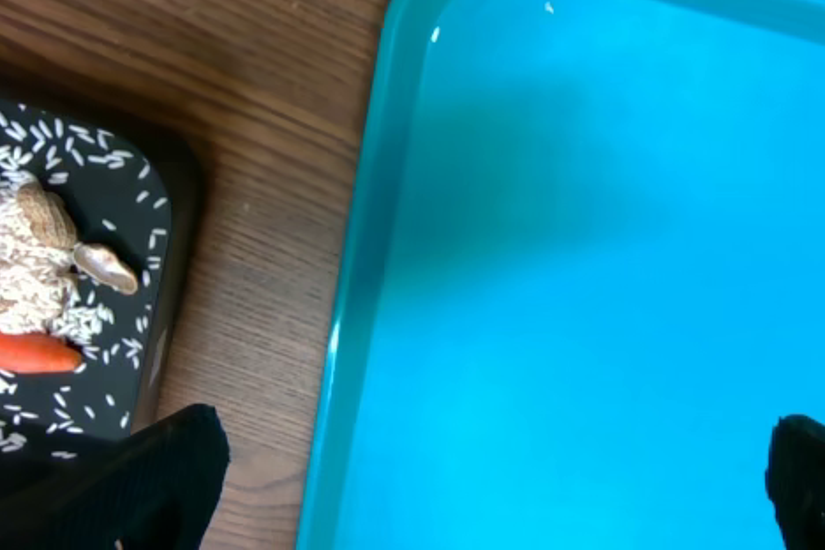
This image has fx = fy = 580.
Q1. distance gripper fingertips→the teal tray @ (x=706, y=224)? No need to be exact.
A1. 172mm

